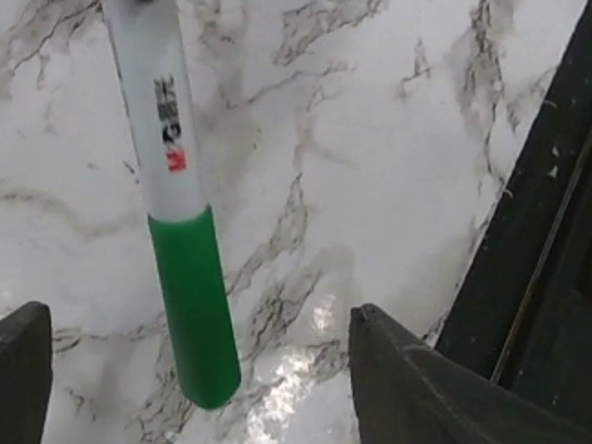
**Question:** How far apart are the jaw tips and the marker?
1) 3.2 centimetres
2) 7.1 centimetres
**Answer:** 2) 7.1 centimetres

